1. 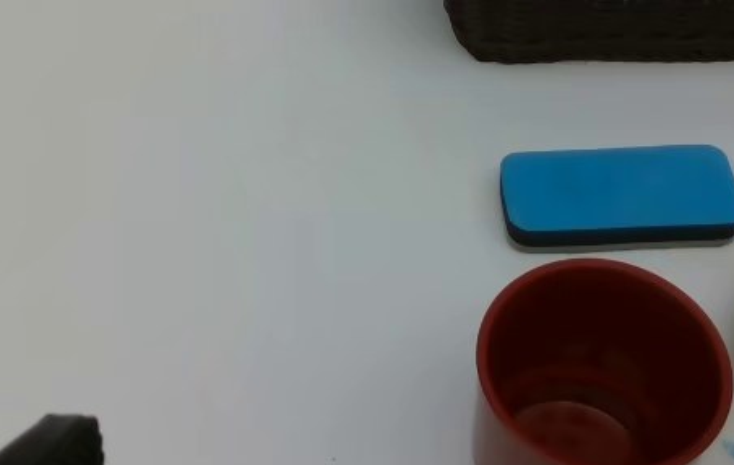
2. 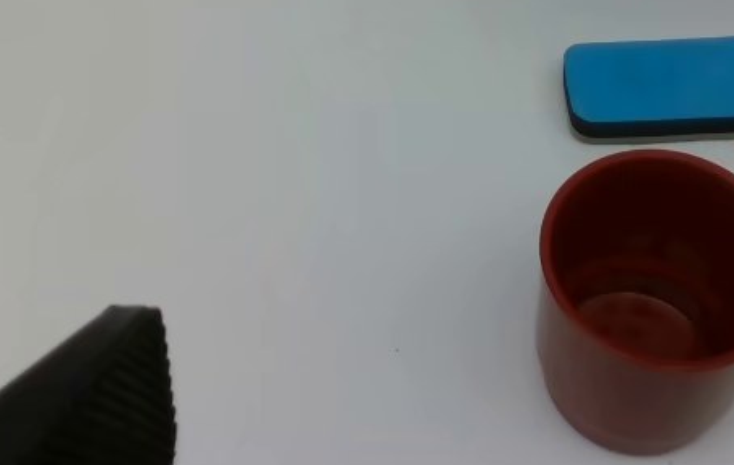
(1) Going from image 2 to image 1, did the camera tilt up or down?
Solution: Up.
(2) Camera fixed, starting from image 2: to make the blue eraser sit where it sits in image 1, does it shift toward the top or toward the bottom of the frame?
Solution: Toward the bottom.
